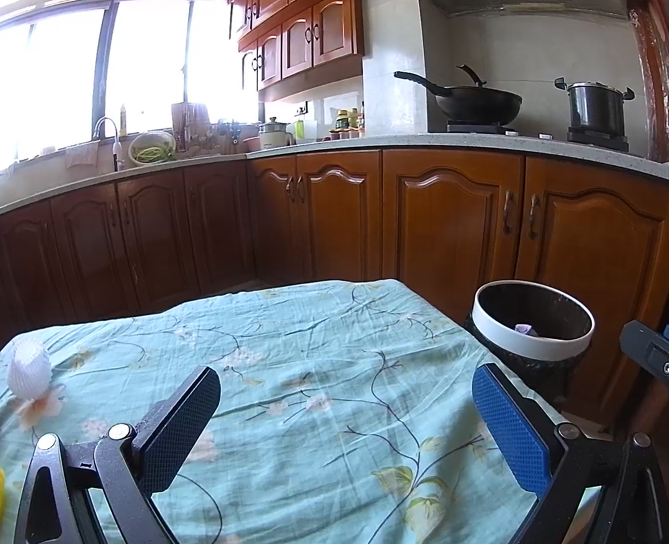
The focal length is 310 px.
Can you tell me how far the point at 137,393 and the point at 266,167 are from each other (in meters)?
1.316

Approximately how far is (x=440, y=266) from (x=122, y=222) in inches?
53.29

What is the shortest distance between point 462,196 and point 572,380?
572mm

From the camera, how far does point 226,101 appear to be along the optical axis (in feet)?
6.463

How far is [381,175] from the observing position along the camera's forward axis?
95.1cm

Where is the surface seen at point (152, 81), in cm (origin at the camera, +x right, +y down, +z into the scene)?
(-127.6, -132.7, 156.1)

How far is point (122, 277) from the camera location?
1.226 meters

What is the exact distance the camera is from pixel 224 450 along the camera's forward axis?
22.6cm

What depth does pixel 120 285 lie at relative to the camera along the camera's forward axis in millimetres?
1224

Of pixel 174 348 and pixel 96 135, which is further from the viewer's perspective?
pixel 96 135

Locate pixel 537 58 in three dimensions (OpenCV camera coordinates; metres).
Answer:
(0.827, -0.892, 0.824)

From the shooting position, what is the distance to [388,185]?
3.099 feet

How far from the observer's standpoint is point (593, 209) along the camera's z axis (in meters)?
0.516

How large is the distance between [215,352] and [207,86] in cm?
224.4

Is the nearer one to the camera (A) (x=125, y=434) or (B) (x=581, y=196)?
(A) (x=125, y=434)

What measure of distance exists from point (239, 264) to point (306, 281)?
483mm

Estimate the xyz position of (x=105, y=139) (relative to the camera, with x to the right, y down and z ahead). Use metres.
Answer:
(-1.384, -0.805, 1.344)

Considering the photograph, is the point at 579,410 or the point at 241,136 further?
the point at 241,136

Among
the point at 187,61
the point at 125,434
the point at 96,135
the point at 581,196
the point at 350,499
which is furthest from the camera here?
the point at 187,61

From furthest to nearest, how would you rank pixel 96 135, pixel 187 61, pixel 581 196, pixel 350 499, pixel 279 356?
pixel 187 61 > pixel 96 135 > pixel 581 196 > pixel 279 356 > pixel 350 499

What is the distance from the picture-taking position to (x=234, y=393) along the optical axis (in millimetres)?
299

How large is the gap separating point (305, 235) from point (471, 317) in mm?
994

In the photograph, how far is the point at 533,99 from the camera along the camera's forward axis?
0.917m
